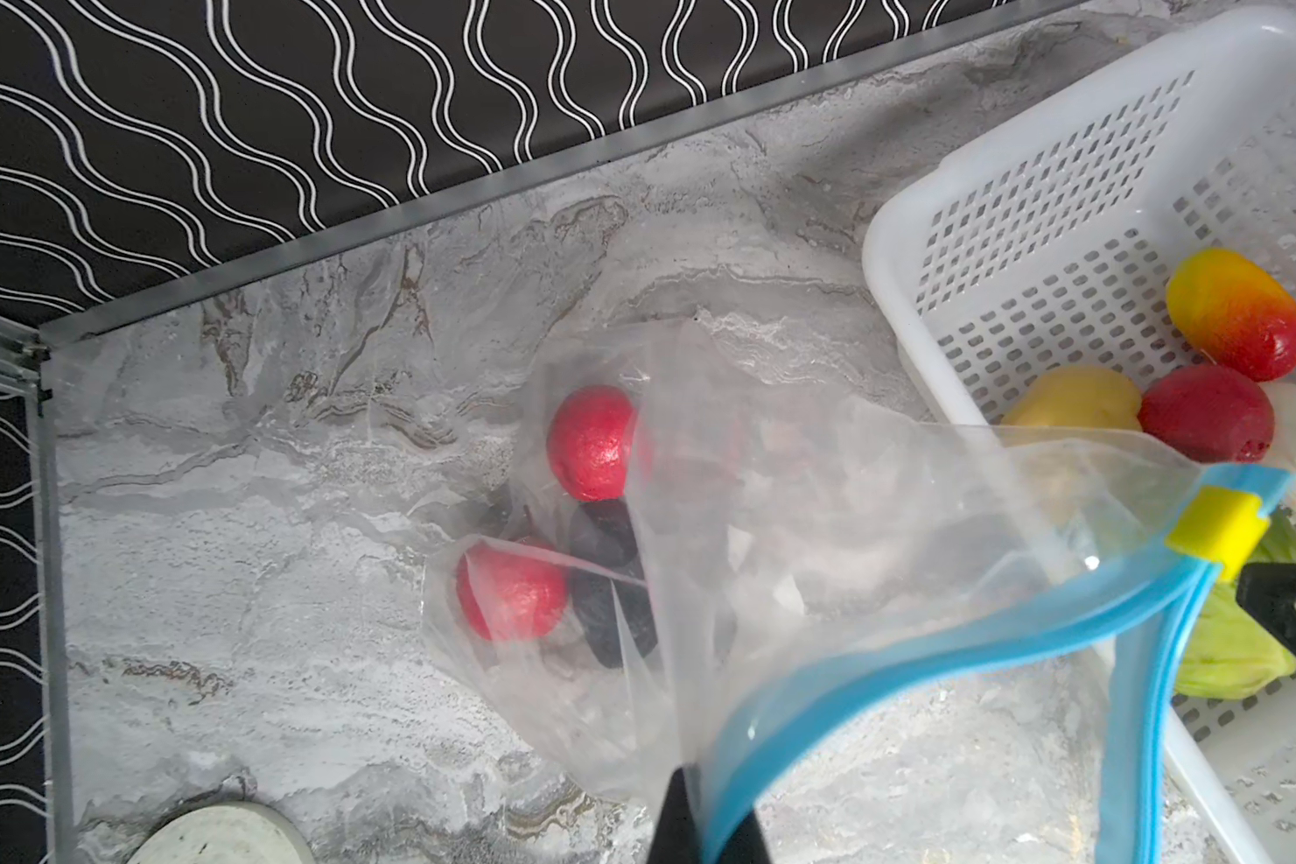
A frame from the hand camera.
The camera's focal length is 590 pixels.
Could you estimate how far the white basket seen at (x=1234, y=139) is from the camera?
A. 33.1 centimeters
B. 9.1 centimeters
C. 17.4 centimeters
A.
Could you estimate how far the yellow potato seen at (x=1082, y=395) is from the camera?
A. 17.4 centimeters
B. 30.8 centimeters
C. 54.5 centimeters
B.
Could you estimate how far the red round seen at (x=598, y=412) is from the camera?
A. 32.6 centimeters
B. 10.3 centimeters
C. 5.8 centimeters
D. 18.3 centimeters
A.
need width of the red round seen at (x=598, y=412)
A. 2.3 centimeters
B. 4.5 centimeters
B.
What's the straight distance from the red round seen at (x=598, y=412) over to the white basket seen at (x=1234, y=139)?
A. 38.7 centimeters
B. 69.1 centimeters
A.
